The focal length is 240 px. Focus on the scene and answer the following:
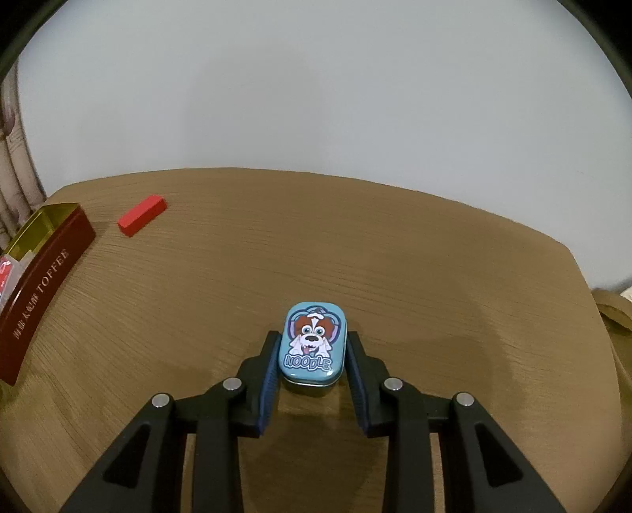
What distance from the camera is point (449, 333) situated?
149 millimetres

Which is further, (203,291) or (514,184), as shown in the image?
(514,184)

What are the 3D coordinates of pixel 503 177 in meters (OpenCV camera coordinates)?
(0.264, -0.131, 0.251)

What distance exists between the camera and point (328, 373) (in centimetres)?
9.2

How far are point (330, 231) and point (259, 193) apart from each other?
9.9 cm

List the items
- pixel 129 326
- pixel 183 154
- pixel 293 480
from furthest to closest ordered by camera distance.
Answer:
pixel 183 154, pixel 129 326, pixel 293 480

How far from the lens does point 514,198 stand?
26.6cm

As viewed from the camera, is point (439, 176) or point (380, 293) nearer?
point (380, 293)

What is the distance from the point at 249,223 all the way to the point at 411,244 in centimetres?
14.9

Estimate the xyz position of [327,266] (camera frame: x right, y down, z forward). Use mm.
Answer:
(9, -3, 186)

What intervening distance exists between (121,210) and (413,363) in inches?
14.33

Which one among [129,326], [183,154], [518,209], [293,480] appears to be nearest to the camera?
[293,480]

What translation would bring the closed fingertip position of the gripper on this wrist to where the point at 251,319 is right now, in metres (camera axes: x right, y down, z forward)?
(-0.044, -0.005, 0.025)

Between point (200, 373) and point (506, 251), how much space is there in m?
0.304

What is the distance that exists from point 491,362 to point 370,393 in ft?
0.409

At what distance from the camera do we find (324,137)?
282 millimetres

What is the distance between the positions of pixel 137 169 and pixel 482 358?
22.35 inches

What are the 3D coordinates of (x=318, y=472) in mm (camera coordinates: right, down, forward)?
(1, 102, 93)

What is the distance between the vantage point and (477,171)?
260mm

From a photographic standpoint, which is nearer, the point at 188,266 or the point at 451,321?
the point at 451,321

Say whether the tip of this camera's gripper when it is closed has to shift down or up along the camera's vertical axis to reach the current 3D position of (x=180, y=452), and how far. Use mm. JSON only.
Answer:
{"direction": "down", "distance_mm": 20}

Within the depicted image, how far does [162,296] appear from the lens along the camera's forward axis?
0.162 m

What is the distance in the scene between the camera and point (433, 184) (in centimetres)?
29.3

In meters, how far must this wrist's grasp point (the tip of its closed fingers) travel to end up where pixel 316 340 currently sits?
0.027

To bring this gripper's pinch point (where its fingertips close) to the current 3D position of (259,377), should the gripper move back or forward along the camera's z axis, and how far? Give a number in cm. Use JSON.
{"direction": "back", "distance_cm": 5.2}

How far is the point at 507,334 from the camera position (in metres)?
0.145

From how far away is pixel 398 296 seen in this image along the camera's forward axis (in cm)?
17.0
